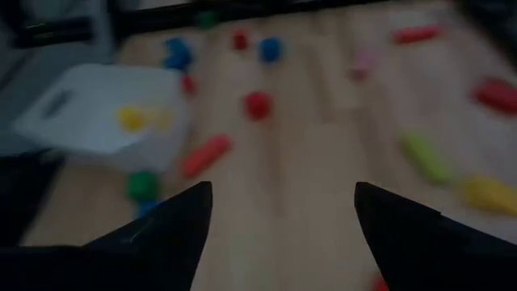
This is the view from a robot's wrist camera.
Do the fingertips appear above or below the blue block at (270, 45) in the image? Below.
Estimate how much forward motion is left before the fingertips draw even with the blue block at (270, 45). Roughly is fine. About 41 cm.
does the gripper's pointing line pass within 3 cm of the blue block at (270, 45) No.
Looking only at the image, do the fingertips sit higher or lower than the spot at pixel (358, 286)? Higher.
